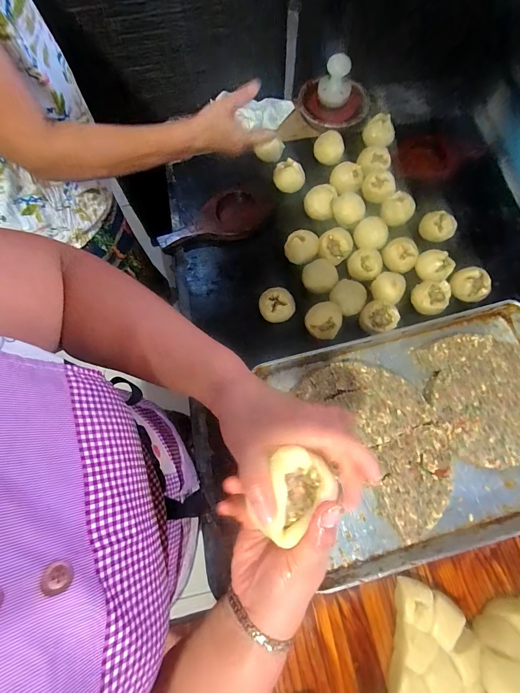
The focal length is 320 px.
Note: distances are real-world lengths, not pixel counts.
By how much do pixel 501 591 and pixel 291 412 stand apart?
0.602 metres

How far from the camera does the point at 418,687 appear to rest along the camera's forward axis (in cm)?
46.2

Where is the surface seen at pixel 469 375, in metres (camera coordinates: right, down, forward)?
(0.413, 0.058, 0.632)

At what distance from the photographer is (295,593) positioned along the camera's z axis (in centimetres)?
25.5

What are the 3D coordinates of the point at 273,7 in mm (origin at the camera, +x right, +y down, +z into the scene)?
(33, -848, 803)

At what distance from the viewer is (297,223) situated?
79.4cm

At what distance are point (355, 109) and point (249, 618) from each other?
116.5 centimetres

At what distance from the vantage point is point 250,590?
0.265 m

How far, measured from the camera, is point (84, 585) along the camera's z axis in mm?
185

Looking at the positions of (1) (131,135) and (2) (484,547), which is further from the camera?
(2) (484,547)

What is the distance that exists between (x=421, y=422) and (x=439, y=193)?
2.271ft

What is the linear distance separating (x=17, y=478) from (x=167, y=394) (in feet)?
2.815

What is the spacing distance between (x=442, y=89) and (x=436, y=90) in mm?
15

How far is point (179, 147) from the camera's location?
512 millimetres

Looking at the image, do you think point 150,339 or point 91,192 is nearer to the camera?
point 150,339

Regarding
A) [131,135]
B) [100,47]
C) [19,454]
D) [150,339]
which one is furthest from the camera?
[100,47]

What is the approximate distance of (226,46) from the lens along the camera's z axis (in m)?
0.854

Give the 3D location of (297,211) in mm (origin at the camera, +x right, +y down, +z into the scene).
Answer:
(93, -334, 792)

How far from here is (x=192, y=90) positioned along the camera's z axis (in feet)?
3.161

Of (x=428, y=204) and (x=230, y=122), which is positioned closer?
(x=230, y=122)

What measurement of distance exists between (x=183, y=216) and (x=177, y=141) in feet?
1.103

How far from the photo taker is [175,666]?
0.258 meters

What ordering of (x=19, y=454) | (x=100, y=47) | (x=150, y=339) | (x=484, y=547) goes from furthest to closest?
(x=100, y=47) > (x=484, y=547) > (x=150, y=339) > (x=19, y=454)
